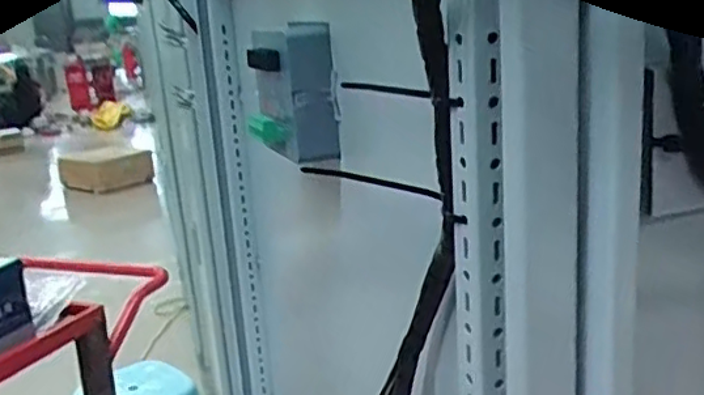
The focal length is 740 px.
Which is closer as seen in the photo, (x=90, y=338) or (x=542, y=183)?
(x=542, y=183)

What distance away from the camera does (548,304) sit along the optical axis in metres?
0.281

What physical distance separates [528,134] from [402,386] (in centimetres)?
21.1

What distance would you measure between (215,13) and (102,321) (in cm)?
59.4

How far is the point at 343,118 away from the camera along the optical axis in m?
0.506

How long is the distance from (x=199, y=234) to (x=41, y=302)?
1.056 metres

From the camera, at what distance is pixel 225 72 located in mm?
759

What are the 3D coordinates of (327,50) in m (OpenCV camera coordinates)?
(-0.016, -0.099, 0.498)

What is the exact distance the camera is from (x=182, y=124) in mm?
2113

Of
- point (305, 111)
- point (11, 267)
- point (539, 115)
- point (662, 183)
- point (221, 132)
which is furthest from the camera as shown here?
point (11, 267)

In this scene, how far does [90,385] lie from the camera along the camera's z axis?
1094 millimetres

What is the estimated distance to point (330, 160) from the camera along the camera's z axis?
0.514 meters

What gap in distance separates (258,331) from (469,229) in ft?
1.751

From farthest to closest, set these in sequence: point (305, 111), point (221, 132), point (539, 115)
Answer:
point (221, 132) > point (305, 111) > point (539, 115)

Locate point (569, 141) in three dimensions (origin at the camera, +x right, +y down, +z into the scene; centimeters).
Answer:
(7.9, -2.0, 26.9)

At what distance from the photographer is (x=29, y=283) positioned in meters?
1.074

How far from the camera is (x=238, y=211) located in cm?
78.1

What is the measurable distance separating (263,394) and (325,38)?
46.9 centimetres

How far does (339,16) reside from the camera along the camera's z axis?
49.9 cm

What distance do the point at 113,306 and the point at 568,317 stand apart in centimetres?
98.9

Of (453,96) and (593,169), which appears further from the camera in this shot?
(453,96)

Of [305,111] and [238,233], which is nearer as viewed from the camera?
[305,111]

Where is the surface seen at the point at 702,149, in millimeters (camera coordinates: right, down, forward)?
(136, -19, 288)
